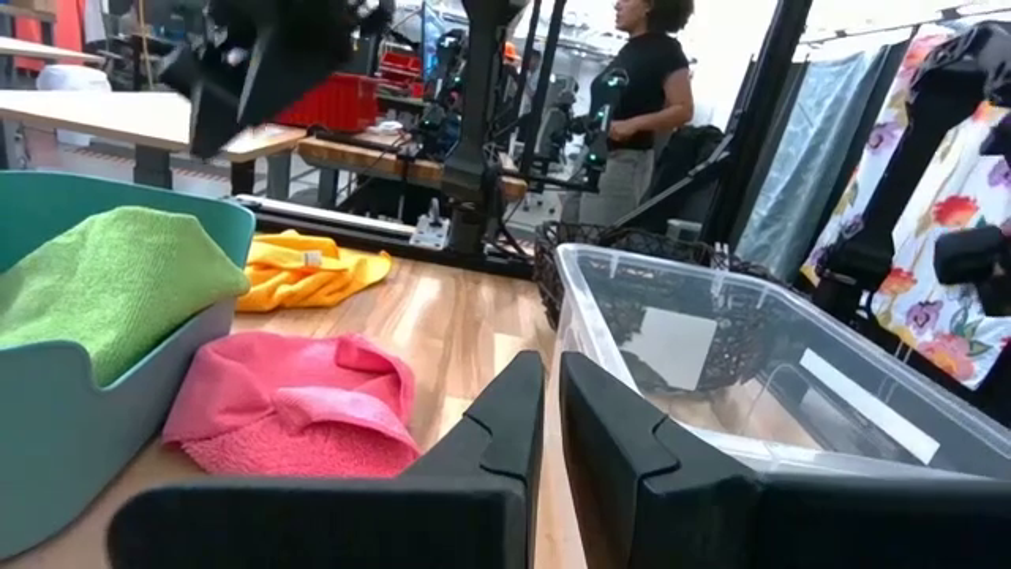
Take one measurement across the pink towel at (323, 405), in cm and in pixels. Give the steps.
True span ≈ 15.4 cm
Edges: (176, 402), (412, 407)
Apparent span = √((412 - 176)² + (407 - 402)²) = 236 px
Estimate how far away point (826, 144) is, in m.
2.713
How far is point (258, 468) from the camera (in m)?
0.287
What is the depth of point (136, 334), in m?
0.290
